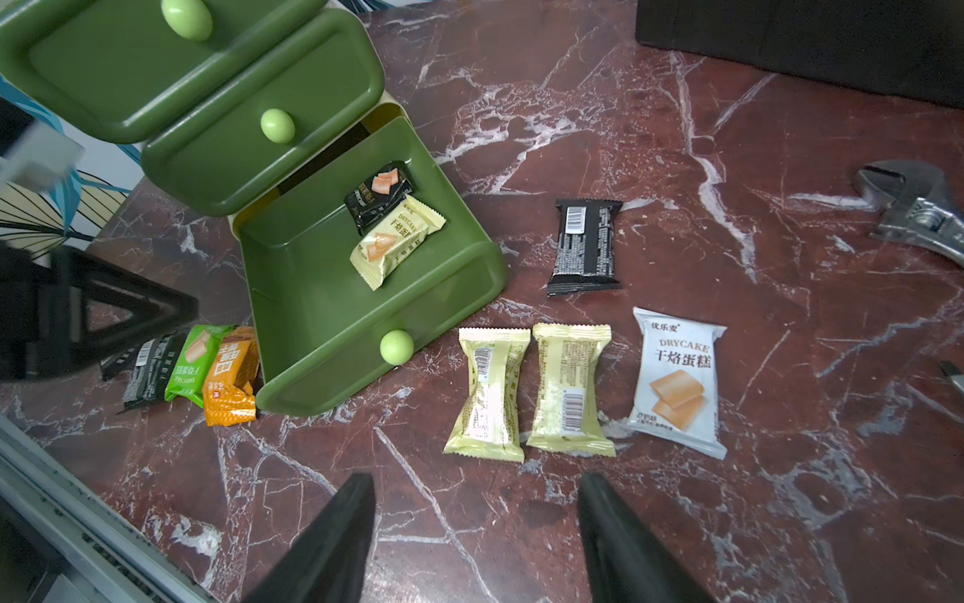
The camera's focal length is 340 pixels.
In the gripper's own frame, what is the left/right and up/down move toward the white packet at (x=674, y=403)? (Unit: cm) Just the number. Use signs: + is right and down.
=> (+12.0, +5.7)
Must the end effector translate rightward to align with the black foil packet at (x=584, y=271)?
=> yes
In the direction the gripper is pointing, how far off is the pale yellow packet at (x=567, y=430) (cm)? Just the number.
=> 8.9
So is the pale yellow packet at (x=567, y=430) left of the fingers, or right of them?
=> right
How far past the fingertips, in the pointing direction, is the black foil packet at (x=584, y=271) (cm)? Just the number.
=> 17.7
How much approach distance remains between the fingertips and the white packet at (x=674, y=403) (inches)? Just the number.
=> 3.8
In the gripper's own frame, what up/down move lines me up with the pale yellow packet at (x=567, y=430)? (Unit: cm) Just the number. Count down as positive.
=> +7.2
